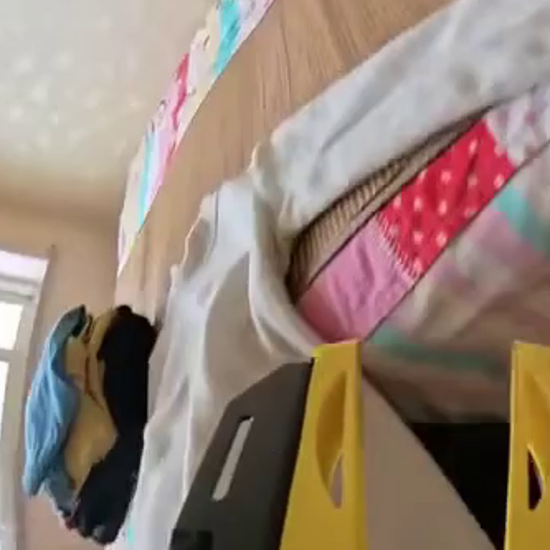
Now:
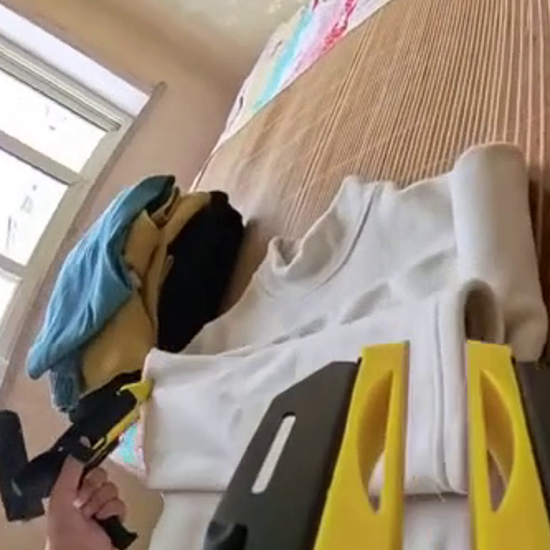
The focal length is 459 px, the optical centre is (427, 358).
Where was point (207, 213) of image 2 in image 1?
[118, 323]
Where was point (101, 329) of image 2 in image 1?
[69, 430]
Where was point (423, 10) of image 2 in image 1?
[219, 109]
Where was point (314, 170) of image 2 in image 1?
[181, 259]
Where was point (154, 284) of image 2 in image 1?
[96, 385]
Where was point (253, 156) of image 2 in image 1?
[143, 272]
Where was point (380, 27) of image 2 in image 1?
[196, 133]
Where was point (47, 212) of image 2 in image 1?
out of view
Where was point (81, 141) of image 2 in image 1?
[4, 320]
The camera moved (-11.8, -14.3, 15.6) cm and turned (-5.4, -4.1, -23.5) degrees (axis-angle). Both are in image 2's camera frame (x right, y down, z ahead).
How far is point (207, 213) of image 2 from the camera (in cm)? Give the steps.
Same point in image 1: (118, 323)
Lens distortion: too large to triangulate
Estimated depth ≈ 68.0 cm
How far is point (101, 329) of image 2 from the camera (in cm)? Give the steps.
Same point in image 1: (69, 430)
Lens distortion: too large to triangulate
Estimated depth ≈ 55.3 cm
